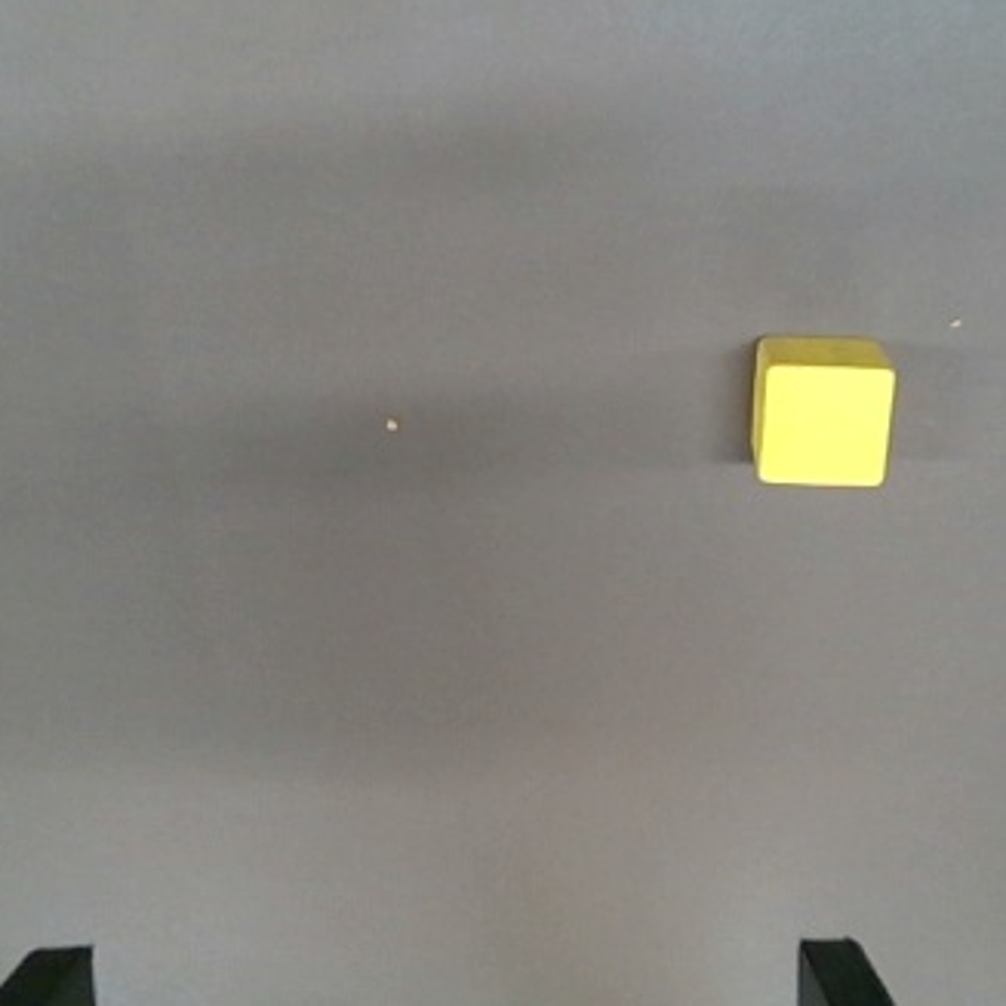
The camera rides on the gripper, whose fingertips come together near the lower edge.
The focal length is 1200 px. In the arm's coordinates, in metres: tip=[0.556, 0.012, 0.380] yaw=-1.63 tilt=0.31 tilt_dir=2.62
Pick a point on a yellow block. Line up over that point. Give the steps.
Yellow block: at (822, 389)
Spot straight below the gripper: (612, 336)
Error right in the picture ≈ 0.085 m
Error up in the picture ≈ -0.009 m
Picture right, in the arm's axes = (cos(yaw), sin(yaw)) = (cos(-1.63), sin(-1.63)) = (-0.059, -0.998)
Picture up, in the arm's axes = (-sin(yaw), cos(yaw)) = (0.998, -0.059)
Move = error right · picture right + error up · picture up = 0.085 · (-0.059, -0.998) + (-0.009) · (0.998, -0.059) = (-0.014, -0.084) m
Goal = tip + move = (0.556, 0.012) + (-0.014, -0.084) = (0.542, -0.072) m
Distance to move = √((-0.014)² + (-0.084)²) = 0.085 m
Already lined up (within 0.02 m)? 0.085 ≥ 0.02, so no
